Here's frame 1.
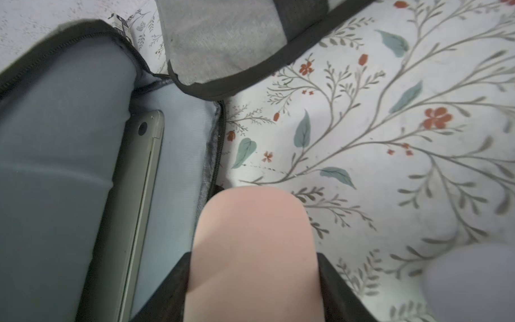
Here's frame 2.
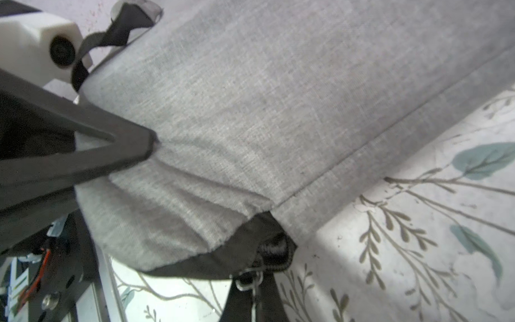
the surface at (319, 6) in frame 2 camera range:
0.083 m.
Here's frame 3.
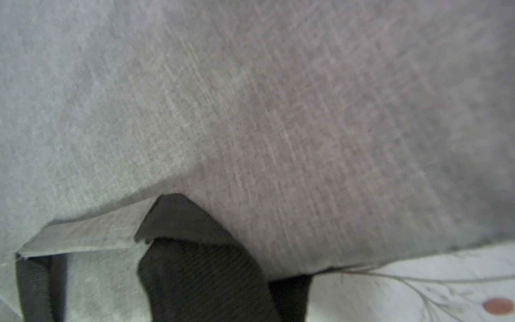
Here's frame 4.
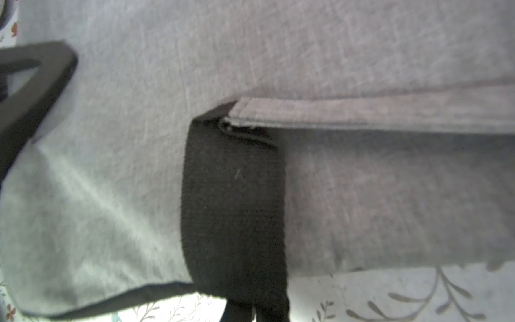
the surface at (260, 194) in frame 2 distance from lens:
0.083 m.
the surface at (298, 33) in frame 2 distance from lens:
0.080 m.
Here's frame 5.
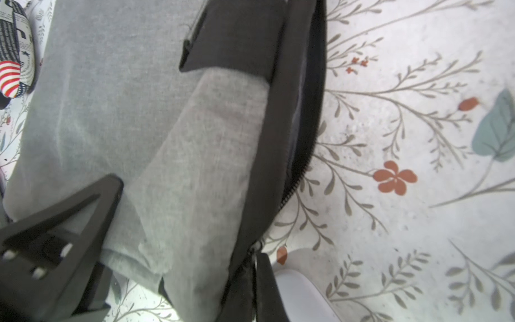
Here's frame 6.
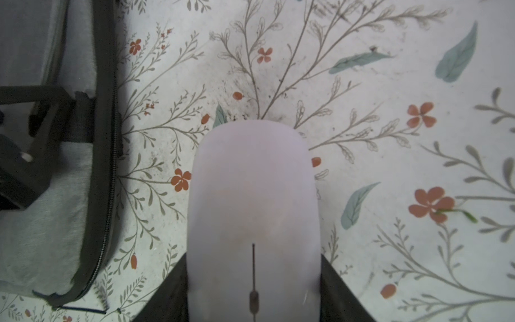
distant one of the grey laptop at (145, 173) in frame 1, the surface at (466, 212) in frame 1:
The grey laptop at (145, 173) in frame 1.
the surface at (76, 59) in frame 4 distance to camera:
0.097 m.
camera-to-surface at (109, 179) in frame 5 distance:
0.138 m.
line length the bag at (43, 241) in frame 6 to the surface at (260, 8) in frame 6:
0.230 m.
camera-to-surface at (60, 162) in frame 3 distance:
0.132 m.
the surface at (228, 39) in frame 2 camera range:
0.084 m.
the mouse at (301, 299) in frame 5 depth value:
0.117 m.
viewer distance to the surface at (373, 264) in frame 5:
0.108 m.
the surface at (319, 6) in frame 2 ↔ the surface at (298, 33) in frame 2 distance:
0.017 m.
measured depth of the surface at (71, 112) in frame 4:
0.095 m.
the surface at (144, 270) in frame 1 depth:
0.185 m.
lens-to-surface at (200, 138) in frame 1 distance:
0.181 m.
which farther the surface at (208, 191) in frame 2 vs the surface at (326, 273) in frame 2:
The surface at (326, 273) in frame 2.
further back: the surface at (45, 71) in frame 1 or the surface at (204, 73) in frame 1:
The surface at (204, 73) in frame 1.
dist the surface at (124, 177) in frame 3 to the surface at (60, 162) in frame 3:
0.072 m.
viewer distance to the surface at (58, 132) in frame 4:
0.096 m.
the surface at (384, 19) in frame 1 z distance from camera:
0.161 m.
